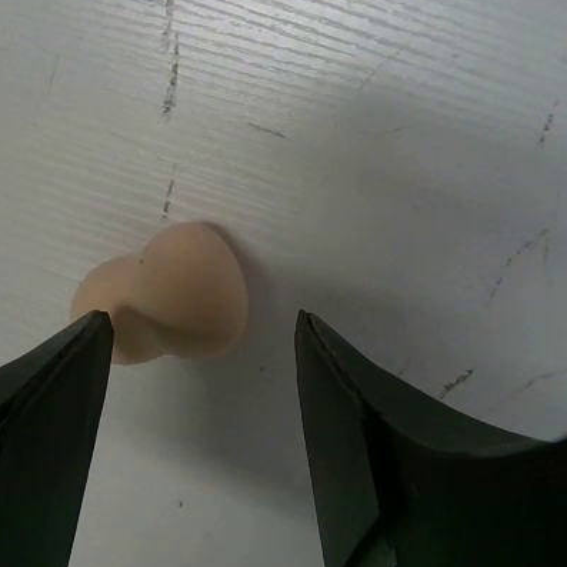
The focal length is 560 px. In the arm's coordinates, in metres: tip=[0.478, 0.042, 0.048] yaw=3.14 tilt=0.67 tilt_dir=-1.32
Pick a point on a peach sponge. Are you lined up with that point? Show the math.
Peach sponge: pixel (166, 294)
Where the gripper would land if lowered vertically: (204, 322)
Offset right in the picture: about -0.009 m
Offset up in the picture: about 0.009 m
Picture right, in the arm's axes = (cos(yaw), sin(yaw)) = (cos(3.14), sin(3.14)) = (-1.000, 0.002)
Picture up, in the arm's axes = (-sin(yaw), cos(yaw)) = (-0.002, -1.000)
Move = offset right * picture right + offset up * picture up = -0.009 * (-1.000, 0.002) + 0.009 * (-0.002, -1.000) = (0.009, -0.009) m
Target = tip + move = (0.478, 0.042) + (0.009, -0.009) = (0.487, 0.033) m
Distance to move = sqrt(0.009^2 + (-0.009)^2) = 0.013 m
Lined up (within 0.02 m)? 0.013 < 0.02, so yes
